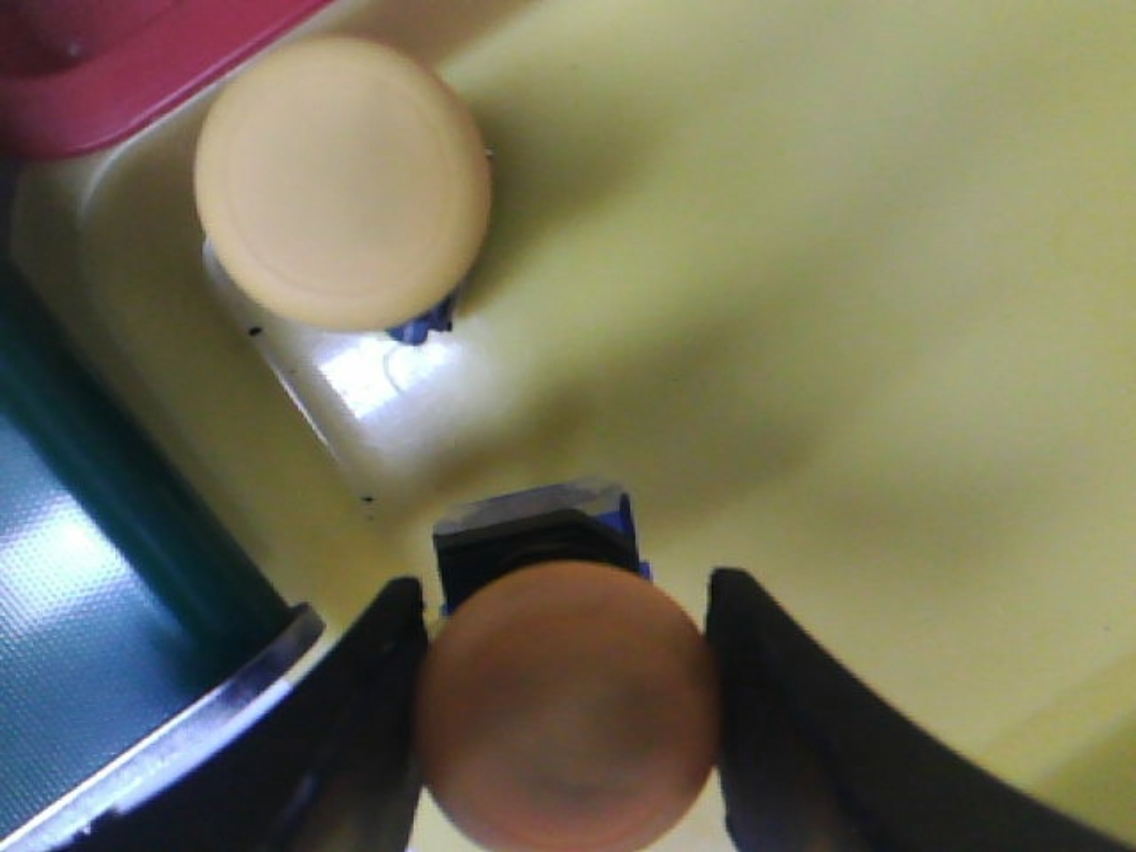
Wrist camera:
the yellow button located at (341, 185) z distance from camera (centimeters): 11.8
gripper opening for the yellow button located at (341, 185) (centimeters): 3.9
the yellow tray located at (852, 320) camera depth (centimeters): 20.3
